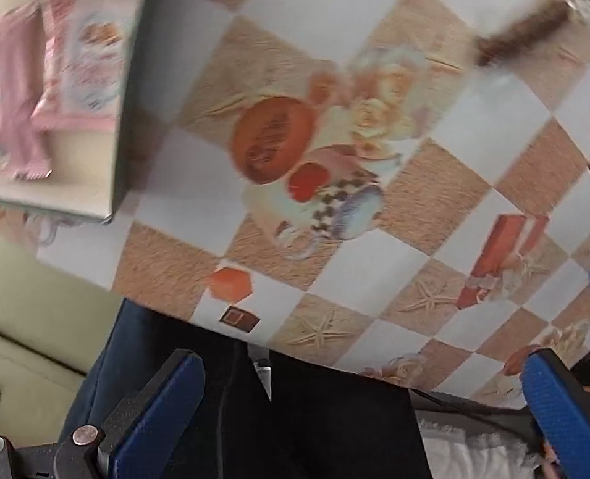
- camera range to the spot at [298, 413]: 34.8 centimetres.
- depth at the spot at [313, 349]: 30.5 centimetres.
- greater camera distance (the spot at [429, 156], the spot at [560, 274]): The spot at [560, 274].
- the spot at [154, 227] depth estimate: 22.9 centimetres.
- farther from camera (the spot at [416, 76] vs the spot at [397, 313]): The spot at [397, 313].
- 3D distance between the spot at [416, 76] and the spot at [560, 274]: 23.8 centimetres.
